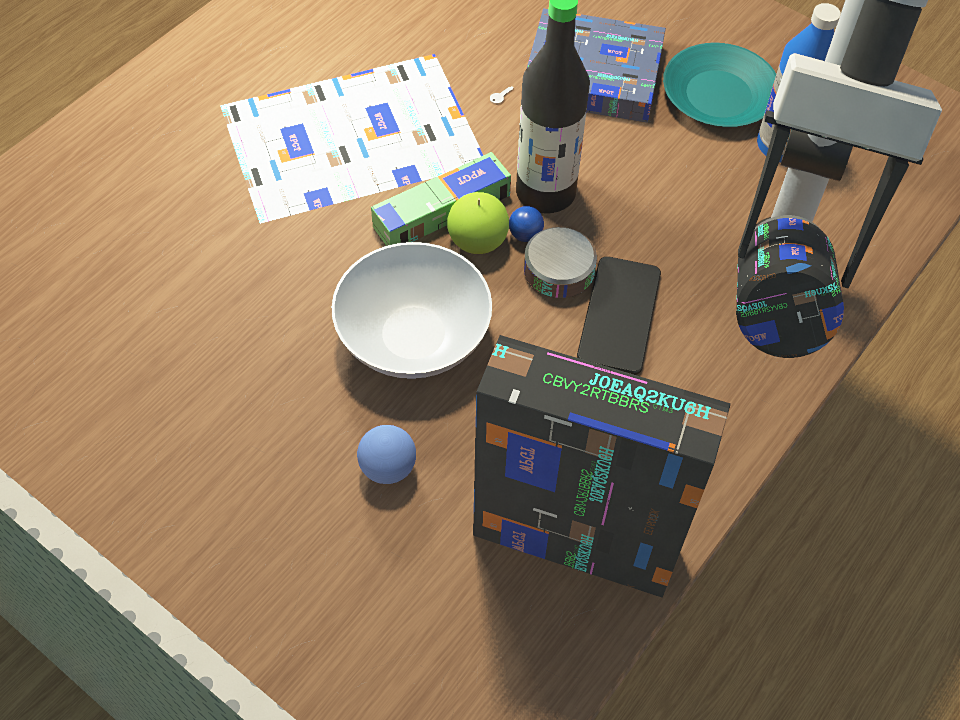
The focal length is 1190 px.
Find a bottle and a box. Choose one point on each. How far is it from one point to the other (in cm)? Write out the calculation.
Bottle: at (552, 116), depth: about 133.3 cm
Box: at (437, 200), depth: about 143.2 cm
Difference in the image plane: about 15.5 cm
Depth difference = 143.2 - 133.3 = 9.9 cm
Distance = sqrt(difference in the image plane^2 + depth difference^2) = sqrt(15.5^2 + 9.9^2) = 18.4 cm
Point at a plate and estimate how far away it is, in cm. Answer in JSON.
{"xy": [719, 84], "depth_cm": 159.4}
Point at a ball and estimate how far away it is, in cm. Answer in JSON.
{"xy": [525, 223], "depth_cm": 141.7}
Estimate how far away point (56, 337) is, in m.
1.37
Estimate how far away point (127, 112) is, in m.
1.56
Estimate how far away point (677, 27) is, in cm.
165.8
